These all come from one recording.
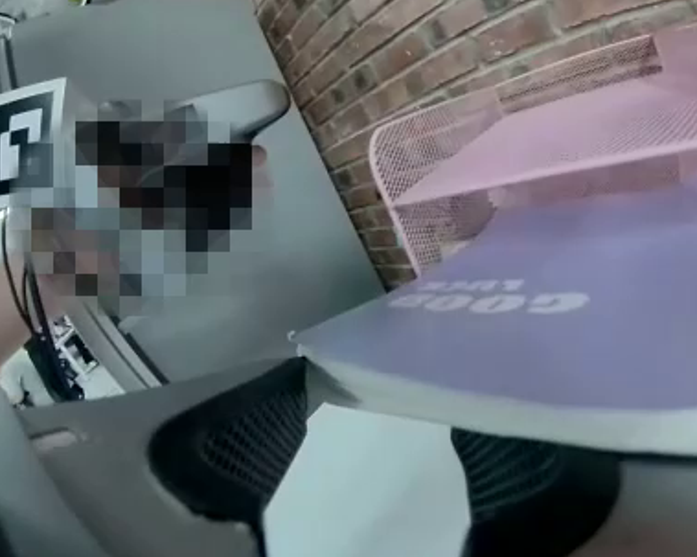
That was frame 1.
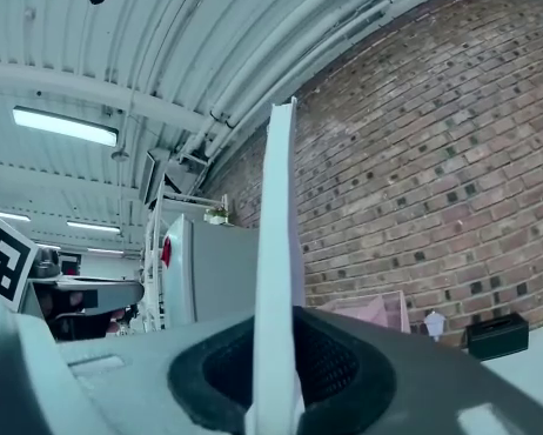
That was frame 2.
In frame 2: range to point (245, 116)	140.5 centimetres
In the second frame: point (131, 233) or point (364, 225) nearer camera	Point (364, 225)
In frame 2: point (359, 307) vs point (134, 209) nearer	Point (359, 307)
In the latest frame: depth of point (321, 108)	104.5 centimetres
